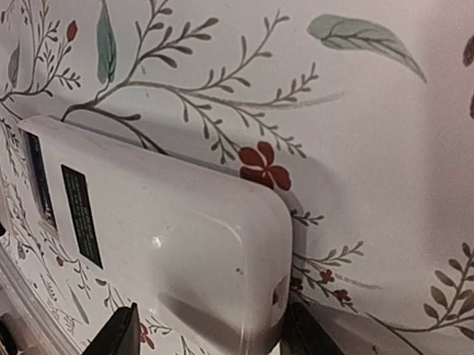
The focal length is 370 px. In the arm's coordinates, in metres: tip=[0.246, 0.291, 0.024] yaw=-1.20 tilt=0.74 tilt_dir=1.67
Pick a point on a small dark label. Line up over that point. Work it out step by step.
Small dark label: at (74, 181)
Going straight down, the gripper lands at: (209, 323)
Error right in the image ≈ -0.057 m
Error up in the image ≈ 0.029 m
Image right, in the arm's axes = (cos(yaw), sin(yaw)) = (cos(-1.20), sin(-1.20)) = (0.362, -0.932)
Image up, in the arm's axes = (-sin(yaw), cos(yaw)) = (0.932, 0.362)
Move = error right × image right + error up × image up = -0.057 × (0.362, -0.932) + 0.029 × (0.932, 0.362) = (0.006, 0.064) m
Goal = tip + move = (0.246, 0.291) + (0.006, 0.064) = (0.252, 0.355) m
Distance to move = √(0.006² + 0.064²) = 0.064 m
Lined up already (within 0.02 m)? 0.064 ≥ 0.02, so no
